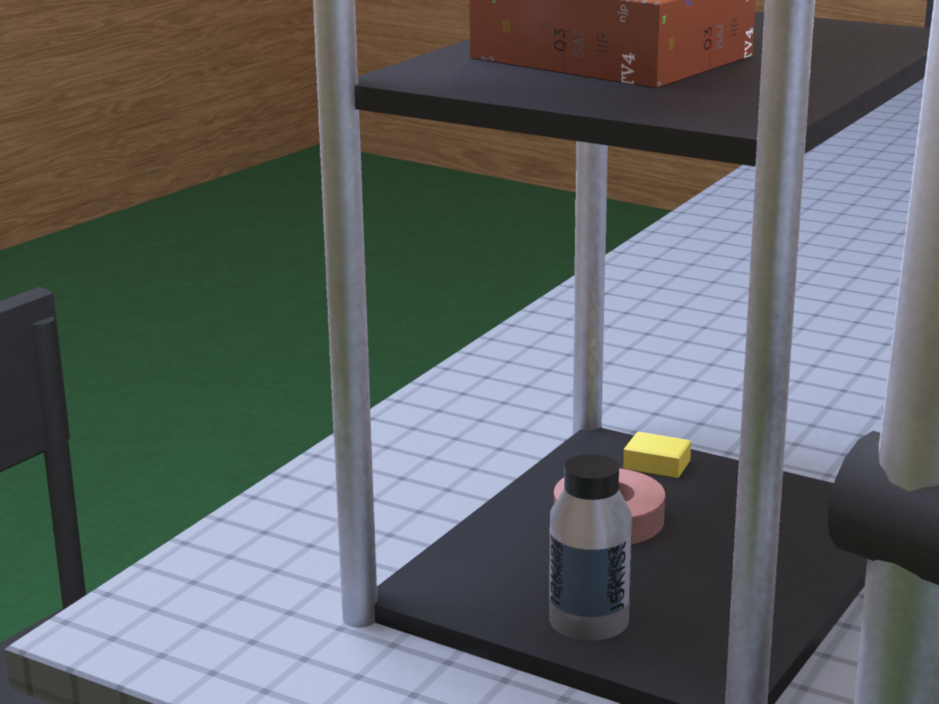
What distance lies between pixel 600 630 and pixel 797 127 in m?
0.329

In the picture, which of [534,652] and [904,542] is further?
[534,652]

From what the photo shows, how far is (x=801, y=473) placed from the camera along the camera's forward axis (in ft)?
3.686

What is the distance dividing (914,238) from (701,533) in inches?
16.30

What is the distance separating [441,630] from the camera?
925 millimetres

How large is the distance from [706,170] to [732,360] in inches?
137.27

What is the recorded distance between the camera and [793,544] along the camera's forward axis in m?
1.007

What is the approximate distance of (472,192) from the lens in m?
5.035

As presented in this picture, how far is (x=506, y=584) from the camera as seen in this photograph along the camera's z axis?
3.167 feet

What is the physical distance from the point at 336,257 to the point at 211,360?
2.989 meters

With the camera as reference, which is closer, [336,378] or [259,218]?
[336,378]

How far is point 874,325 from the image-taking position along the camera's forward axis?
1.380 metres

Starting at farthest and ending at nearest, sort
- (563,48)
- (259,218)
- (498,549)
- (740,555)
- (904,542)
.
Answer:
(259,218) > (498,549) > (563,48) > (740,555) > (904,542)

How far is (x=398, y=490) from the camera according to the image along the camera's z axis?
1.107 m

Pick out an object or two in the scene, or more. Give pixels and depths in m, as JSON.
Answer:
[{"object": "bottle", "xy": [590, 551], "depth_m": 0.887}]

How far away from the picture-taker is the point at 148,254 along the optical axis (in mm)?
4515

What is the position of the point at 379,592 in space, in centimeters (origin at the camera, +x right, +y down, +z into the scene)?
(-5.3, 14.1, 95.9)

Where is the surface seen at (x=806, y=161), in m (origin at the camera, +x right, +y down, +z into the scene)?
(0.381, -0.216, 1.850)
